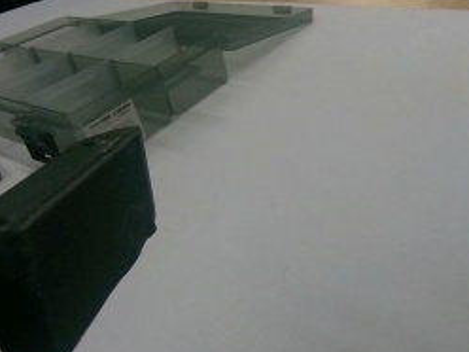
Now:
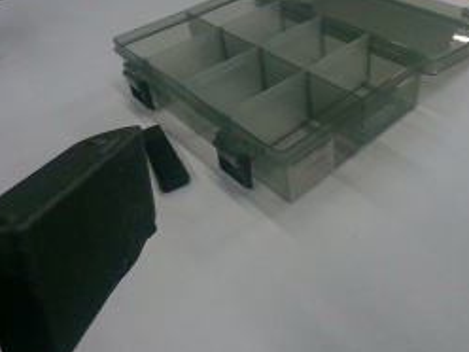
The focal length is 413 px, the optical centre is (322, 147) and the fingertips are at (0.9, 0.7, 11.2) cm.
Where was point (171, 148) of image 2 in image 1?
out of view
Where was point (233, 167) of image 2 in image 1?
[37, 147]
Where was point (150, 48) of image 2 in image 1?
out of view
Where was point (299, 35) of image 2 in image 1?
[113, 40]
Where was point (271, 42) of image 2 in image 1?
[82, 49]
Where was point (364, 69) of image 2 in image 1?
[172, 55]
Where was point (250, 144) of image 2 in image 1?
[48, 119]
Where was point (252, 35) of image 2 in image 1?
[64, 47]
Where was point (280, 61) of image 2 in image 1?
[88, 59]
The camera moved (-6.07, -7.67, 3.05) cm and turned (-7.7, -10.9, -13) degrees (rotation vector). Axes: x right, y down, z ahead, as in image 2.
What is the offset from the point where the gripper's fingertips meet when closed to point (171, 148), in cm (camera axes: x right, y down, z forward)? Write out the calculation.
Same point in image 1: out of view, so can't triangulate
Depth ≈ 26.5 cm
Right of the camera = (x - centre x) × depth / focal length = (171 - 322) × 26.5 / 413 = -9.7 cm
Down from the camera = (y - centre y) × depth / focal length = (148 - 147) × 26.5 / 413 = 0.1 cm
Offset = (right, down, depth) - fingertips = (-9.7, 0.1, 26.5) - (0.9, 0.7, 11.2) = (-10.6, -0.6, 15.3) cm
Is that point where the fingertips would close? no
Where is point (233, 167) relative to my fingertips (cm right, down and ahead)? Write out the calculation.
Same point in image 1: (37, 147)
Lens distortion: small
Without the rotation = (37, 147) rotated by (7.7, 10.9, 13) degrees = (149, 44)
Parallax in y = 44 - 167 = -123 px
Pixels from centre = 44 - 147 = -103 px
Depth = (focal length × move down - pixels from centre × move ahead) / parallax = (413 × (-7.67) - (-103) × 3.05) / (-123) = (-3167.71 - (-314.15)) / (-123) = -2853.56 / (-123) = 23.2 cm
Right of the camera = (x - centre x) × depth / focal length = (233 - 322) × 23.2 / 413 = -5.0 cm
Down from the camera = (y - centre y) × depth / focal length = (167 - 147) × 23.2 / 413 = 1.1 cm
Offset = (right, down, depth) - fingertips = (-5.0, 1.1, 23.2) - (0.9, 0.7, 11.2) = (-5.9, 0.4, 12.0) cm
Is that point where the fingertips would close? no
